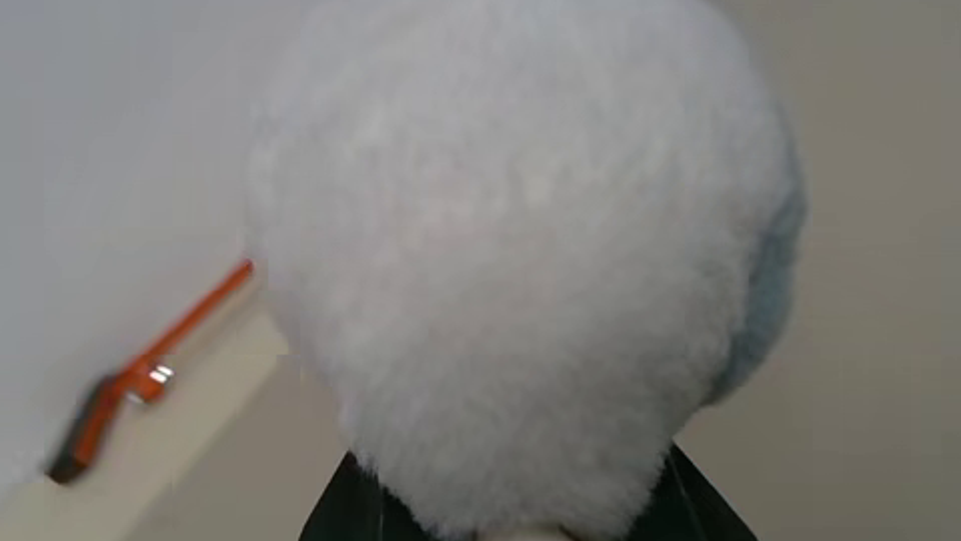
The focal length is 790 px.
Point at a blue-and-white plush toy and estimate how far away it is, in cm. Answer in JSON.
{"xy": [523, 183], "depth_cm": 6.2}
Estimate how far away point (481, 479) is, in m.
0.063
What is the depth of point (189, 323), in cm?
54.7
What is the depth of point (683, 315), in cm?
6.2
